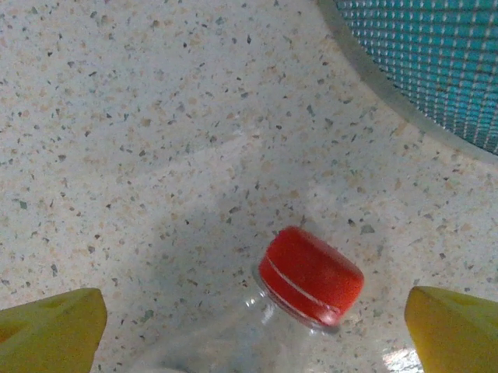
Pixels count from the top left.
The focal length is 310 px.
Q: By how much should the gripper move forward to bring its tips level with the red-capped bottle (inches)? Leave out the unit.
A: 0.3
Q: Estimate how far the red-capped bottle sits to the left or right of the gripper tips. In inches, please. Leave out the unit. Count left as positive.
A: -0.7
